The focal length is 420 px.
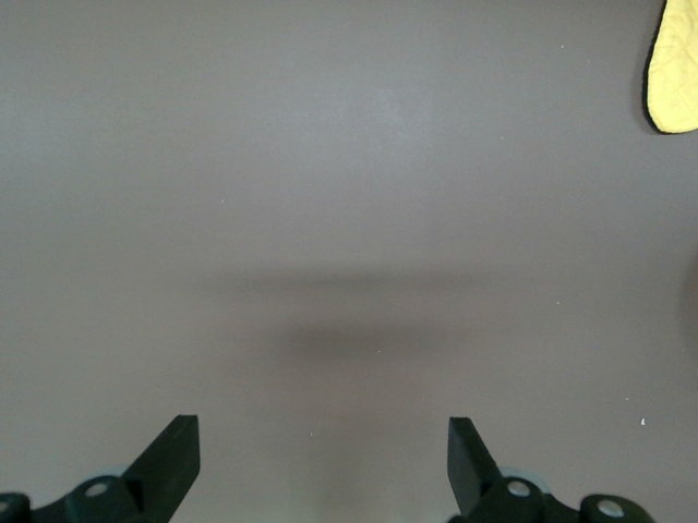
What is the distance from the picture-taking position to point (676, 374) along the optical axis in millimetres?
589

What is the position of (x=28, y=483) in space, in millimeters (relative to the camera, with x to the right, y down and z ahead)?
(-500, 336, 650)

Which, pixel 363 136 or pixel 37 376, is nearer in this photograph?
pixel 363 136

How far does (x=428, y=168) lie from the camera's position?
21.31 inches

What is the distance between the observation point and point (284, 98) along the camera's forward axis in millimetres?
531

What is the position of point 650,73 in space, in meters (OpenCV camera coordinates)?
(0.360, -0.233, 0.506)

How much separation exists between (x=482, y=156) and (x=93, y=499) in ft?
1.74

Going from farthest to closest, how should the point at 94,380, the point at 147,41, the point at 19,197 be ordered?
the point at 94,380 > the point at 19,197 > the point at 147,41

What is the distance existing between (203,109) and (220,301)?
0.25 metres

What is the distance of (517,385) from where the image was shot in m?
0.60

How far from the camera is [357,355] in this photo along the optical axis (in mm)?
593

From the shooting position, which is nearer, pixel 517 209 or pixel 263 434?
pixel 517 209

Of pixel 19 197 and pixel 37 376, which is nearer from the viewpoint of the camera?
pixel 19 197

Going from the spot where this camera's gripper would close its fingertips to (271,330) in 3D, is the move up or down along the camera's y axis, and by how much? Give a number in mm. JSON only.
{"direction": "down", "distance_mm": 28}

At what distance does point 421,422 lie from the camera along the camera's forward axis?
0.61 meters

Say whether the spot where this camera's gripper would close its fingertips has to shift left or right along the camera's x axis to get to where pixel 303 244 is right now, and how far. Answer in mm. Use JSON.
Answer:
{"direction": "left", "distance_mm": 54}

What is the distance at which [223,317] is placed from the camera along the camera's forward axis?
58.9cm

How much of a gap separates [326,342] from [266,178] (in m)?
0.24

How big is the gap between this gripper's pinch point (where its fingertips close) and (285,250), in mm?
418

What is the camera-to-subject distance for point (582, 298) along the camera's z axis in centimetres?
57.1

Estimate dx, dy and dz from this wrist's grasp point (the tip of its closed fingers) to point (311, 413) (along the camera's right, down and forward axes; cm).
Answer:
(-4.9, 15.2, 45.0)

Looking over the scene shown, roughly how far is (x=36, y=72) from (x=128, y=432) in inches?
20.05

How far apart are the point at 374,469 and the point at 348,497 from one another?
0.209ft

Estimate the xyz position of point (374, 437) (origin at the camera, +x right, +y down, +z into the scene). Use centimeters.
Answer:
(3.3, 25.2, 61.9)

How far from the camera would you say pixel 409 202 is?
547 mm

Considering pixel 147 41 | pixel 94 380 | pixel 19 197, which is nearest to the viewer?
pixel 147 41

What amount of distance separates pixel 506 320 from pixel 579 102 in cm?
29.4
